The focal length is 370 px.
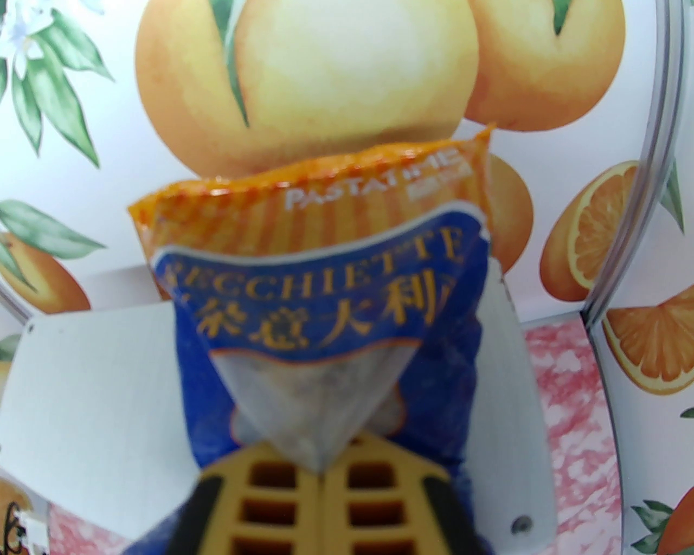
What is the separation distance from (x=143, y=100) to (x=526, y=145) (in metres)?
0.382

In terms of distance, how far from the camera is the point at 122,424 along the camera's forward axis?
209 mm

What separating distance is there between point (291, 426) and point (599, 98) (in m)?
0.392

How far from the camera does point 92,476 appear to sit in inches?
7.19

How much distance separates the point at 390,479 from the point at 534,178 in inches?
14.63

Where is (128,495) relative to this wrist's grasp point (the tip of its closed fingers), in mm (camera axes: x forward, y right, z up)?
(81, -133, -106)

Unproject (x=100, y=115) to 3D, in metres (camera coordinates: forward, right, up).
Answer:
(0.298, -0.236, 0.155)

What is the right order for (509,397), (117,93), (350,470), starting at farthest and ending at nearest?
(117,93), (509,397), (350,470)

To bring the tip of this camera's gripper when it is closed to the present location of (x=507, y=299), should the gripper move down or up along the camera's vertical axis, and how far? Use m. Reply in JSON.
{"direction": "up", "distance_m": 0.026}

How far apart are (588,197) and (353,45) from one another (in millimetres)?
327

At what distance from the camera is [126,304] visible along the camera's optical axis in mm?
559

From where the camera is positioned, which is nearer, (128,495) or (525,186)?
(128,495)

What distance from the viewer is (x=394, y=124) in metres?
0.310

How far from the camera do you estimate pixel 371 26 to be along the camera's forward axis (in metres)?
0.240

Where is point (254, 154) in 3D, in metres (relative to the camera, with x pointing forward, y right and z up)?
(0.341, -0.069, 0.106)

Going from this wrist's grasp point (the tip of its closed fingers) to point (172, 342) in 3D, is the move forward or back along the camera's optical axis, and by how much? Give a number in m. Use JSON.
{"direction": "forward", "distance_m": 0.159}

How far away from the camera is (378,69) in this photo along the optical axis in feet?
0.887

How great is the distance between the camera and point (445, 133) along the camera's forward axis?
311 millimetres

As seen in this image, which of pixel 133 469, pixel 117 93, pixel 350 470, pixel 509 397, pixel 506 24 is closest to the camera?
pixel 350 470

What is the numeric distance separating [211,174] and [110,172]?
131 millimetres

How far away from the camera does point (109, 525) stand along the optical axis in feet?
0.510

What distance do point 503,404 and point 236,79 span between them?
0.314m

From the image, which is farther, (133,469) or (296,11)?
(296,11)

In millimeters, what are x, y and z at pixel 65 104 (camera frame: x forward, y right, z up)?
(281, -282, 171)

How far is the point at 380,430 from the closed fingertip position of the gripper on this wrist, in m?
0.014

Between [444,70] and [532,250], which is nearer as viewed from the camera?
[444,70]

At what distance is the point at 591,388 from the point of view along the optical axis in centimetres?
41.9
